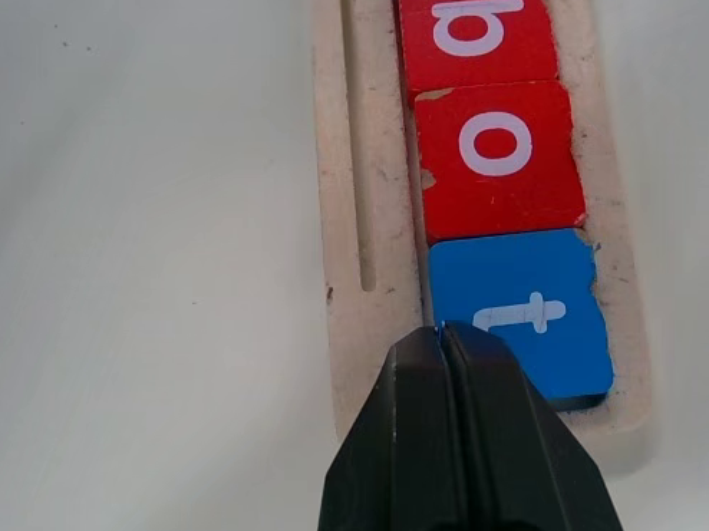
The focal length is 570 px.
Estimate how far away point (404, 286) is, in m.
0.108
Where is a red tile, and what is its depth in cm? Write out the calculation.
Location: (500, 174)
Opposite edges: (422, 168), (570, 151)
Size in pixels = √((570 − 422)² + (168 − 151)²) = 149 px
Actual size ≈ 2.9 cm
Distance from the camera = focal length × actual size / size in pixels = 570 × 2.9 / 149 = 11.1 cm
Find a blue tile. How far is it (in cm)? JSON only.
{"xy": [515, 286], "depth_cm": 10.4}
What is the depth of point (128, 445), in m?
0.117
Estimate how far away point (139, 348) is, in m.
0.121
